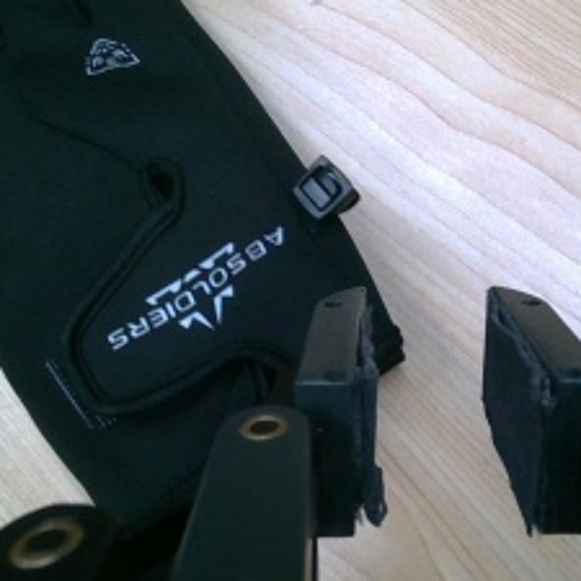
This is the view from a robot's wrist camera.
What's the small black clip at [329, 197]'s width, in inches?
0.5 in

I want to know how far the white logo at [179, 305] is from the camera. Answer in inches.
5.5 in

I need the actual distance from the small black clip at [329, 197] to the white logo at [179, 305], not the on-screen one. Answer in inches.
1.8 in

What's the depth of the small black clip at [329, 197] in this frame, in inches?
5.6 in

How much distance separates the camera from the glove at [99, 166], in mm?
150 mm

